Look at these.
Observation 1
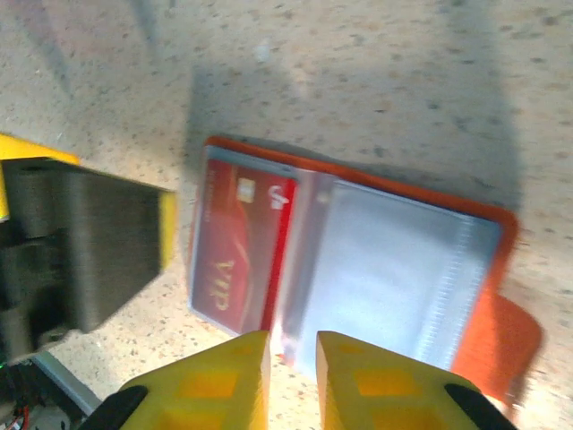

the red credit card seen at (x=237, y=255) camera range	17.5 cm
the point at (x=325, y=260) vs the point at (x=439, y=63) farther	the point at (x=325, y=260)
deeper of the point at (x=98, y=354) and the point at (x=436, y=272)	the point at (x=98, y=354)
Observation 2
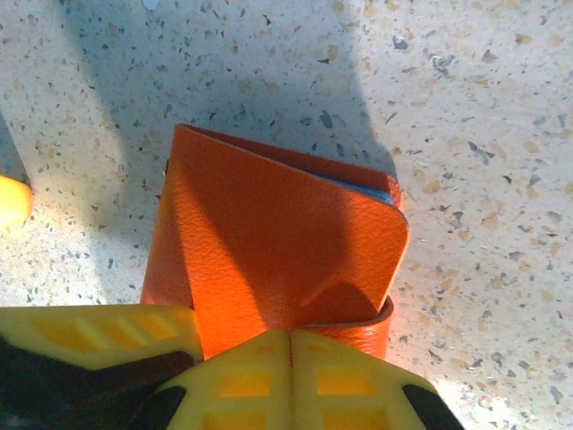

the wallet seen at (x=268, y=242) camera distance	9.4 cm
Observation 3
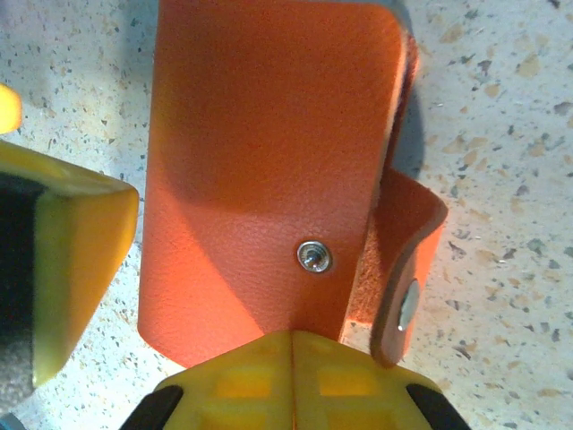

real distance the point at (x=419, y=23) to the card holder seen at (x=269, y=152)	4.3 cm
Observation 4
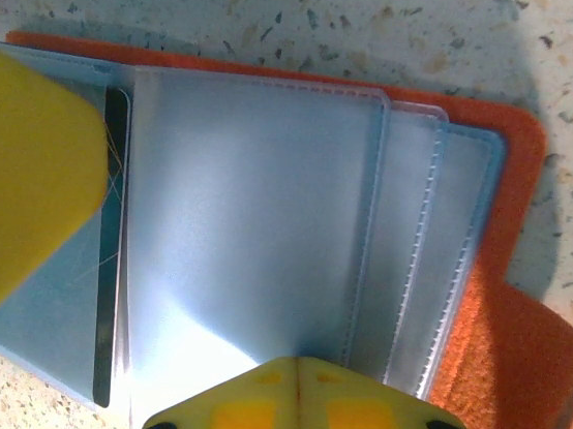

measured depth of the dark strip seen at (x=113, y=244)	10.5 cm
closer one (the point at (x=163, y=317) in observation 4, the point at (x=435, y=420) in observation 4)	the point at (x=435, y=420) in observation 4
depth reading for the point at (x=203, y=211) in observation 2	9.9 cm
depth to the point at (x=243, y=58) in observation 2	10.5 cm
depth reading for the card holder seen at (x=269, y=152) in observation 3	8.0 cm
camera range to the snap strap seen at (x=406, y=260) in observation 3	7.0 cm
